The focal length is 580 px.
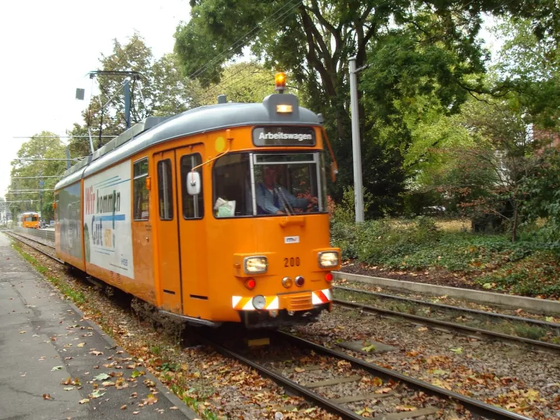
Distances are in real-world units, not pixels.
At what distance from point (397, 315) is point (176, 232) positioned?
14.7ft

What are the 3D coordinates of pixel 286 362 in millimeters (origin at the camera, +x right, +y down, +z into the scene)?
(83, 1990, 7595)

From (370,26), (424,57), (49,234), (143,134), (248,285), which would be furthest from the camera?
(49,234)

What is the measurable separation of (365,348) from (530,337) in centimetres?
248

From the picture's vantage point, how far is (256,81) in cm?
3629

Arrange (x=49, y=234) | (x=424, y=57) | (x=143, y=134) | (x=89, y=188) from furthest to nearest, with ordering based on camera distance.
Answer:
1. (x=49, y=234)
2. (x=424, y=57)
3. (x=89, y=188)
4. (x=143, y=134)

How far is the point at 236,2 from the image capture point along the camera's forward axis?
2020 cm

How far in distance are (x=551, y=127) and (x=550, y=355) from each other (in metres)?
13.9

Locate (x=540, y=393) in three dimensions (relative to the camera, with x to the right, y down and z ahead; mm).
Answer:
(2736, 1925, 6187)

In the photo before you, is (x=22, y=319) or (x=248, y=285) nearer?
(x=248, y=285)

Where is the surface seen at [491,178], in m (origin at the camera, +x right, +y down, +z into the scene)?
(6.10, -0.90, 16.94)

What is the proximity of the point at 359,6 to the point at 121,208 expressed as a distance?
49.2 feet

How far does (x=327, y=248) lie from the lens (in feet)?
25.6

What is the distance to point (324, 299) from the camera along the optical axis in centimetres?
763

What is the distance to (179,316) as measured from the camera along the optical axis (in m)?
8.05

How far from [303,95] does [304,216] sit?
2123 cm

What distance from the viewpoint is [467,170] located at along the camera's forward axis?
17.2 meters

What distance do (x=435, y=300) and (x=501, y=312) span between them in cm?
168

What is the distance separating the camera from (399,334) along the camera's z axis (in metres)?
9.11

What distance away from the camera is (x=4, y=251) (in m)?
35.3

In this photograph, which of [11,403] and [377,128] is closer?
[11,403]

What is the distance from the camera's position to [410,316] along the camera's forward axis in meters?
10.1

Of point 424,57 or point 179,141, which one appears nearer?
point 179,141
